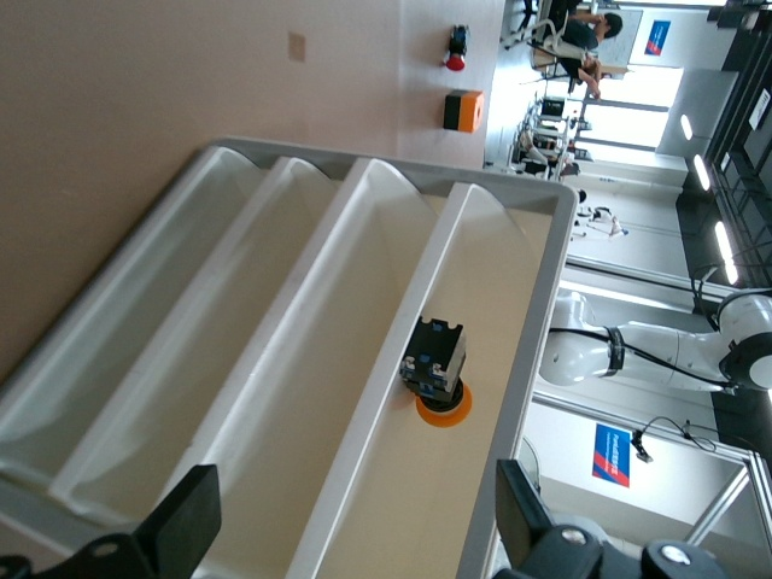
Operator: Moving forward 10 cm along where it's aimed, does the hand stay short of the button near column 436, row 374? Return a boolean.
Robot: False
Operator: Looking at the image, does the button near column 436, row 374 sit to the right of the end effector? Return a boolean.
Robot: True
